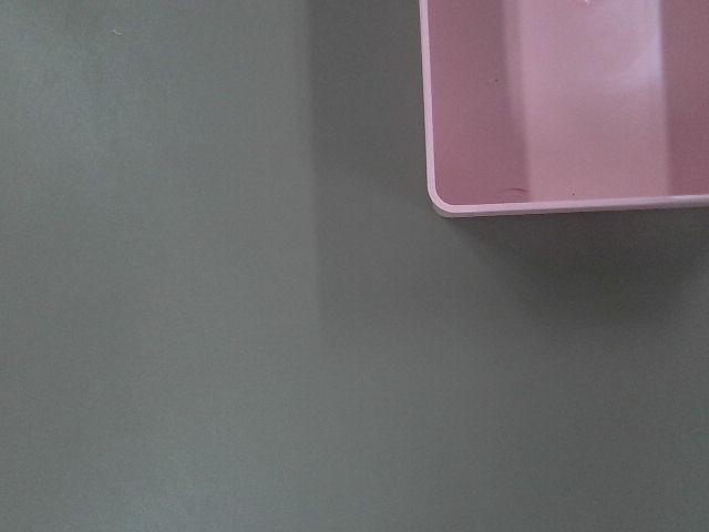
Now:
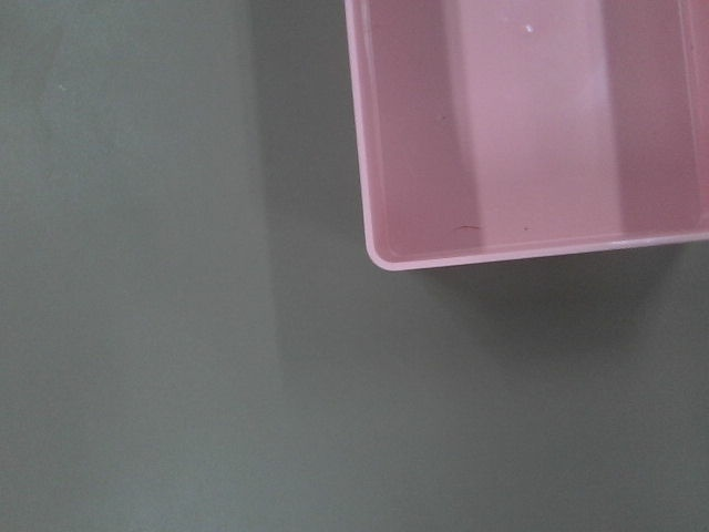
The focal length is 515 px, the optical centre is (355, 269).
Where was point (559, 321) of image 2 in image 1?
[602, 287]
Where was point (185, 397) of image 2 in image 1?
[223, 344]
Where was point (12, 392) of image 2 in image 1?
[48, 332]
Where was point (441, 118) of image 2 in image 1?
[494, 79]
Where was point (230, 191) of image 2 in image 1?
[279, 142]
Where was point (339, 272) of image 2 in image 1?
[384, 227]
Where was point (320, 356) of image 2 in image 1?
[360, 310]
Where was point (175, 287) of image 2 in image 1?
[219, 235]
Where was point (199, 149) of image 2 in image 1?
[251, 99]
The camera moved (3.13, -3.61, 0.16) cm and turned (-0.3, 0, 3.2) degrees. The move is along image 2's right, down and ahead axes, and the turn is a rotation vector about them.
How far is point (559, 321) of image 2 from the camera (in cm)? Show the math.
Match in image 1: (602, 287)
Lens distortion: small
Without the rotation = (602, 287) rotated by (0.3, 0, -3.2) degrees = (603, 270)
Disparity in y = 270 − 321 = -51 px
Pixels from centre = 270 − 269 = 1 px
Depth = (focal length × move down − pixels from centre × move ahead) / disparity = (515 × (-3.61) − 1 × 0.16) / (-51) = (-1859.15 − 0.16) / (-51) = -1859.31 / (-51) = 36.5 cm
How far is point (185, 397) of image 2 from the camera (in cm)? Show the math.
Match in image 1: (223, 344)
Lens distortion: small
Without the rotation = (223, 344) rotated by (0.3, 0, -3.2) degrees = (227, 348)
Disparity in y = 348 − 397 = -49 px
Pixels from centre = 348 − 269 = 79 px
Depth = (focal length × move down − pixels from centre × move ahead) / disparity = (515 × (-3.61) − 79 × 0.16) / (-49) = (-1859.15 − 12.64) / (-49) = -1871.79 / (-49) = 38.2 cm
